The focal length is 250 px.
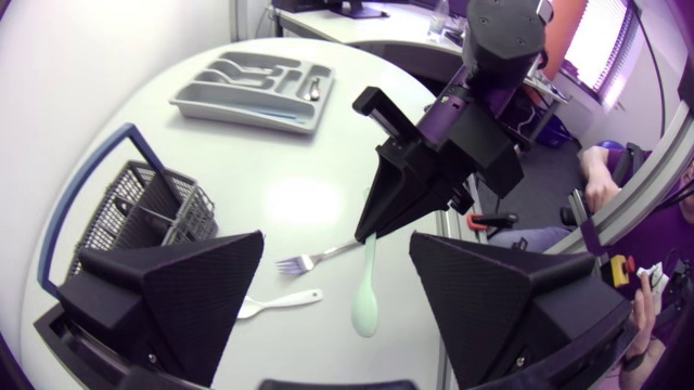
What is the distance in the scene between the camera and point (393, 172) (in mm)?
209

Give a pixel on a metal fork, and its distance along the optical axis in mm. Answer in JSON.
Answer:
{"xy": [309, 260], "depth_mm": 344}

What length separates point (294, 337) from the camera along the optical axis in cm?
27.3

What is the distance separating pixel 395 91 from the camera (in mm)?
669

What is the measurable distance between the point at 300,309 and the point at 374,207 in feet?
0.655

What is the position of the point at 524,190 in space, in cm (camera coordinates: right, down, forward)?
(147.0, 10.4, 152.0)

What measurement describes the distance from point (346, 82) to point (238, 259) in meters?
0.655

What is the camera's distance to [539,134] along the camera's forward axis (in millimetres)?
1914

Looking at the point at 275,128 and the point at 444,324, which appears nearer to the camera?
the point at 444,324

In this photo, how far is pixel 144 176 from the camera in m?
0.292

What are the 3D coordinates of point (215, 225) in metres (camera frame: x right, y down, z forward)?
(-0.187, 0.076, 0.342)

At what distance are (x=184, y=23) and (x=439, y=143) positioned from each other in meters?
1.063

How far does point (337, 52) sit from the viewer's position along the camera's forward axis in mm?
799

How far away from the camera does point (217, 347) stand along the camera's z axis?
0.201ft

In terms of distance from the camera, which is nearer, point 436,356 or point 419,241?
point 419,241

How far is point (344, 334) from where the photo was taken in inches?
11.15

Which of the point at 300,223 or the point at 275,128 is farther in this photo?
the point at 275,128

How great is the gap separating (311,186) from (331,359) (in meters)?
0.282
